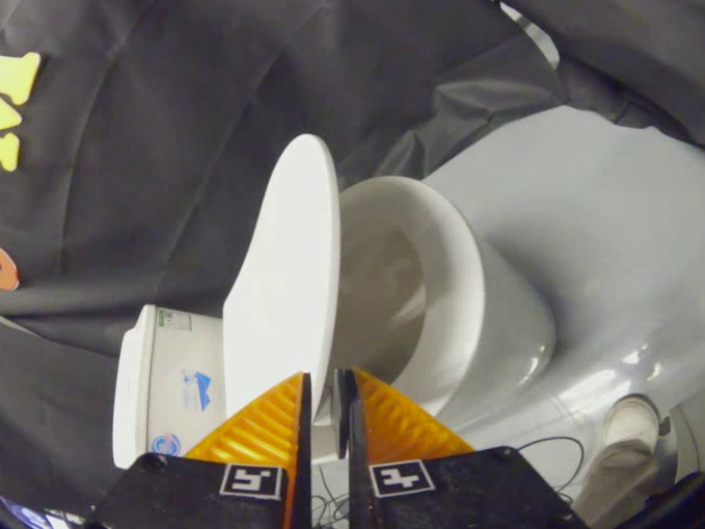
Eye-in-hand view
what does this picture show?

A two-fingered orange and black gripper in front of a white toilet with its lid partly up, set against black cloth.

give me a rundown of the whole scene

A wrist or hand-held camera looks down at a white toilet with its lid partly raised, with a gripper with orange ribbed fingers at the bottom of the frame. Dark fabric is draped behind the toilet, and the floor is a shiny grey. Some yellow shapes show at the left edge, and a person's foot and some cables are near the bottom.

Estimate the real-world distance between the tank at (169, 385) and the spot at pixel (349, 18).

38.4 inches

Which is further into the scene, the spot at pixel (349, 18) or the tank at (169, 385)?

the spot at pixel (349, 18)

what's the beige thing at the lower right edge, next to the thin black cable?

It's a person's lower leg and foot, in beige trousers and a light-colored shoe.

